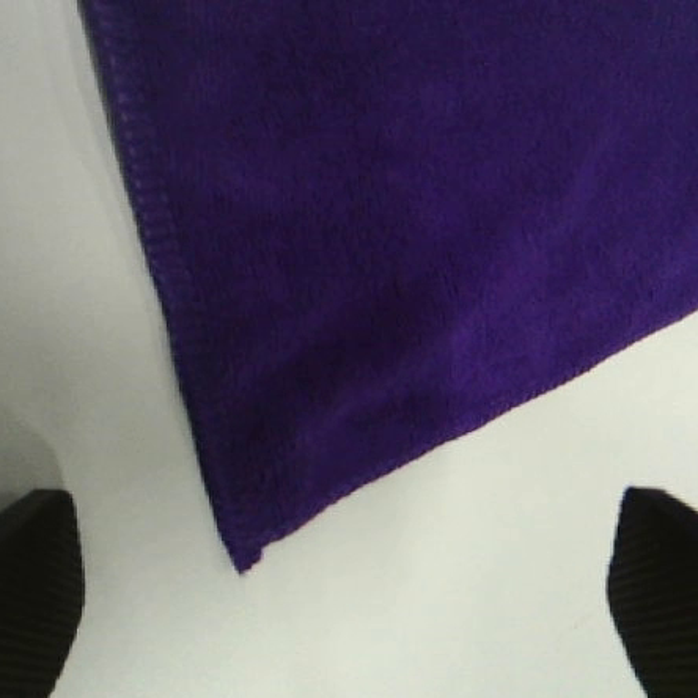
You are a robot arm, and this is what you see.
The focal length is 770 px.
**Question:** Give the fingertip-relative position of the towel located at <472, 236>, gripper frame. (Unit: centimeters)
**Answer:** 2.8 to the right, 3.6 up and 5.7 forward

